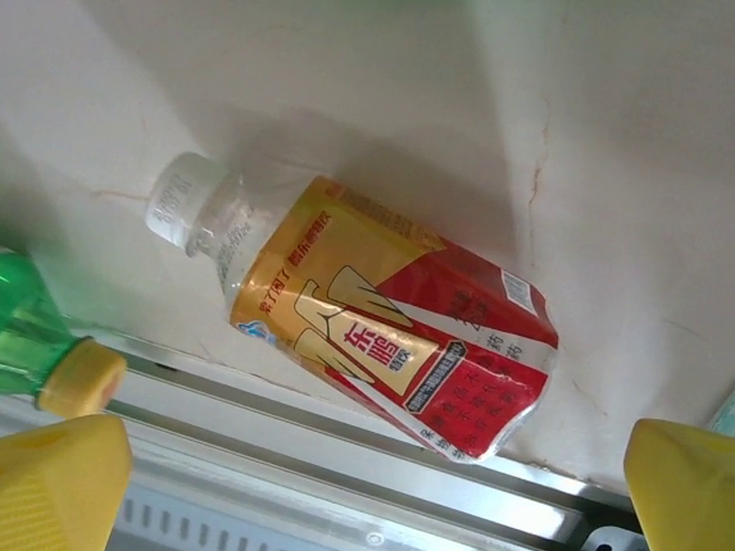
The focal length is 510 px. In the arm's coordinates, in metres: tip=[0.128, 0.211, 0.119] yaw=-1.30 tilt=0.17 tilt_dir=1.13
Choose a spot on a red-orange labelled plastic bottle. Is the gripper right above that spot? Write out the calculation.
Red-orange labelled plastic bottle: pixel (385, 327)
Spot straight below the gripper: (400, 325)
Offset right in the picture ≈ -0.004 m
Offset up in the picture ≈ -0.001 m
Picture right, in the arm's axes = (cos(yaw), sin(yaw)) = (cos(-1.30), sin(-1.30)) = (0.267, -0.964)
Picture up, in the arm's axes = (-sin(yaw), cos(yaw)) = (0.964, 0.267)
Move = offset right × picture right + offset up × picture up = -0.004 × (0.267, -0.964) + (-0.001) × (0.964, 0.267) = (-0.002, 0.004) m
Goal = tip + move = (0.128, 0.211) + (-0.002, 0.004) = (0.126, 0.215) m
Distance to move = √((-0.002)² + 0.004²) = 0.004 m
Lined up (within 0.02 m)? 0.004 < 0.02, so yes
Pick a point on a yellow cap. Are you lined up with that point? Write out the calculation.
Yellow cap: pixel (82, 379)
Spot straight below the gripper: (400, 325)
Offset right in the picture ≈ -0.122 m
Offset up in the picture ≈ -0.044 m
Picture right, in the arm's axes = (cos(yaw), sin(yaw)) = (cos(-1.30), sin(-1.30)) = (0.267, -0.964)
Picture up, in the arm's axes = (-sin(yaw), cos(yaw)) = (0.964, 0.267)
Move = offset right × picture right + offset up × picture up = -0.122 × (0.267, -0.964) + (-0.044) × (0.964, 0.267) = (-0.075, 0.106) m
Goal = tip + move = (0.128, 0.211) + (-0.075, 0.106) = (0.053, 0.317) m
Distance to move = √((-0.075)² + 0.106²) = 0.130 m
Lined up (within 0.02 m)? 0.130 ≥ 0.02, so no
